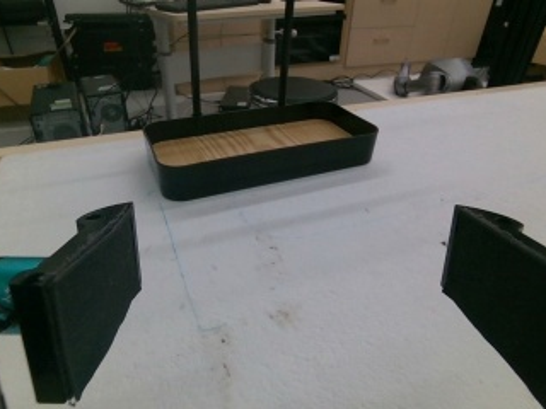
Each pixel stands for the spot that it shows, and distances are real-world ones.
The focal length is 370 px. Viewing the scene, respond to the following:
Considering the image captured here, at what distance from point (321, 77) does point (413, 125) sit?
264.6 cm

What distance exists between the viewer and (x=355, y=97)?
2646 millimetres

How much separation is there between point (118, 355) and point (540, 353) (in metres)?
0.172

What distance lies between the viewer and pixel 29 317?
0.059 m

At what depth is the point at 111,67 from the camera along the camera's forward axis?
2.608 m

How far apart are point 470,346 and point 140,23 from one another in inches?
111.70

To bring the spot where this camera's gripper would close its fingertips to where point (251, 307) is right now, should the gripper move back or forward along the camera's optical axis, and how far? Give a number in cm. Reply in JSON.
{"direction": "forward", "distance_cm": 9.3}

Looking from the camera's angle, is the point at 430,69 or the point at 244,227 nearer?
the point at 244,227

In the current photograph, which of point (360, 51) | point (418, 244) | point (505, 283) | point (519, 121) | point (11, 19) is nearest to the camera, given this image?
point (505, 283)

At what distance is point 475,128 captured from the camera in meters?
0.441

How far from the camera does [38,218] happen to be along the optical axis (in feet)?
0.876

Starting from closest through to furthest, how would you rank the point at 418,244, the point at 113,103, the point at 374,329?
the point at 374,329
the point at 418,244
the point at 113,103

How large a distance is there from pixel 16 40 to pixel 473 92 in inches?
124.86

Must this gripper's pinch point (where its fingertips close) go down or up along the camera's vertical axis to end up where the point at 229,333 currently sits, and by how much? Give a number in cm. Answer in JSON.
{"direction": "down", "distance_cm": 6.0}

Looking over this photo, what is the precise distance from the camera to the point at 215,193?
0.988 ft

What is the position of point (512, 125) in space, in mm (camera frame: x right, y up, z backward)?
(283, 94, -450)

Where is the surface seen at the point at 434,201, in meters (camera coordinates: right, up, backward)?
(0.130, 0.002, -0.305)

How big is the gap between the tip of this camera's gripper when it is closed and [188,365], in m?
0.104

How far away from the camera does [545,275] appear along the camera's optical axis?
68 millimetres

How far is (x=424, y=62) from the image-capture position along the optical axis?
10.097 feet

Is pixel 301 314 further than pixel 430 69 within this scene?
No

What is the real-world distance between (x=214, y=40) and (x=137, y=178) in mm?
2255

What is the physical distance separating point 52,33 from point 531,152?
2.931 metres

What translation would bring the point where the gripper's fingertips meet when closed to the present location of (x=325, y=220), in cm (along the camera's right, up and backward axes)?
(3.4, -0.5, -16.4)

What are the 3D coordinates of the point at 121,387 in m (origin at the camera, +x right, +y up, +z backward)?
(-0.069, -0.084, -0.165)

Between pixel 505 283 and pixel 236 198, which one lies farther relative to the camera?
pixel 236 198

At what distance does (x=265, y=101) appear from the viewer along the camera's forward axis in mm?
1240
